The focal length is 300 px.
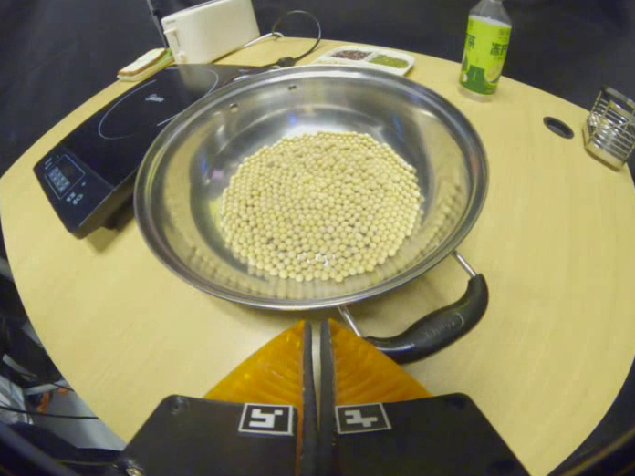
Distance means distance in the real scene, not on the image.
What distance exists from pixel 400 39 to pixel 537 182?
53.2 cm

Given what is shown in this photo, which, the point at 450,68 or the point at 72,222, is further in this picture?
the point at 450,68

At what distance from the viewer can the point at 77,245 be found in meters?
0.269

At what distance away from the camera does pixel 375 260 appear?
0.734 ft

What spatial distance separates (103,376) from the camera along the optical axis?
0.613ft

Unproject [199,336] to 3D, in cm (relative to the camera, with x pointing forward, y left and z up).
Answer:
(21.1, 9.5, -9.3)

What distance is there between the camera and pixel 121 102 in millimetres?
358

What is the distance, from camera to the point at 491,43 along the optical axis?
256 millimetres

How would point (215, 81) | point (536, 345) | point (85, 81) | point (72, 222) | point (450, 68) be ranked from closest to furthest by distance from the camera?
point (536, 345)
point (72, 222)
point (215, 81)
point (450, 68)
point (85, 81)

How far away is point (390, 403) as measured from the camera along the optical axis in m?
0.074

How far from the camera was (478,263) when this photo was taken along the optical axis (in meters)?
0.221

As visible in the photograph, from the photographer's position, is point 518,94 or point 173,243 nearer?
point 173,243

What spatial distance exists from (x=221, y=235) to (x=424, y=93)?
240mm

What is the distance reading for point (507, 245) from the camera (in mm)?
226

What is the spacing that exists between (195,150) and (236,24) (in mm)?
522

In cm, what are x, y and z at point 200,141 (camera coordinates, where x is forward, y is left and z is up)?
(25.2, 11.4, 10.4)

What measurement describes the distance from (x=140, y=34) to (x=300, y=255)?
1.160 m
